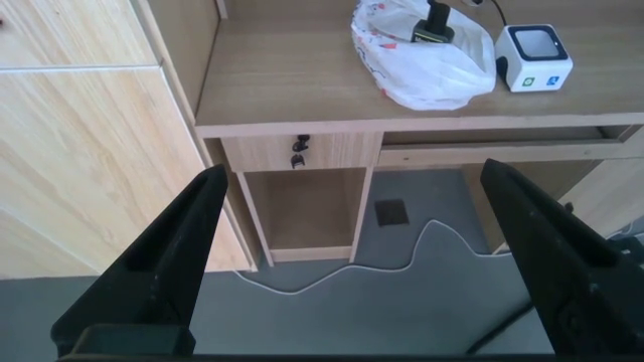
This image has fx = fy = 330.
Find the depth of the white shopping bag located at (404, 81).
54.4cm

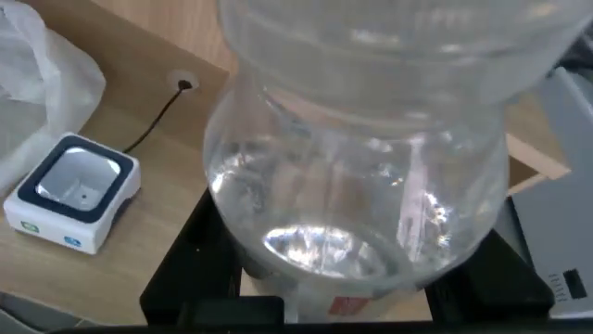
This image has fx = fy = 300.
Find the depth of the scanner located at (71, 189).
33.4cm

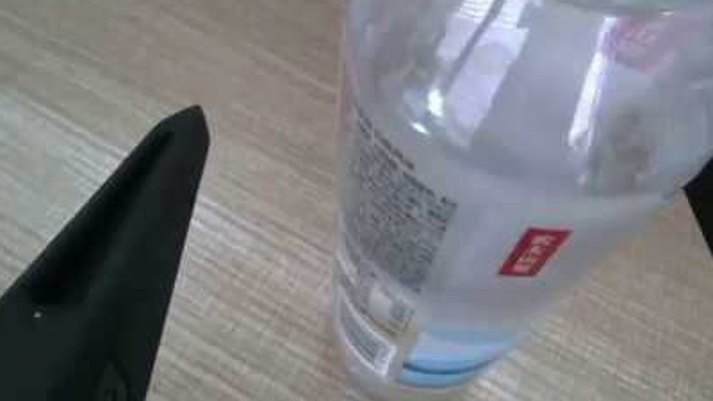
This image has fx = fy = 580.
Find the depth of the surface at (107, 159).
22.9cm

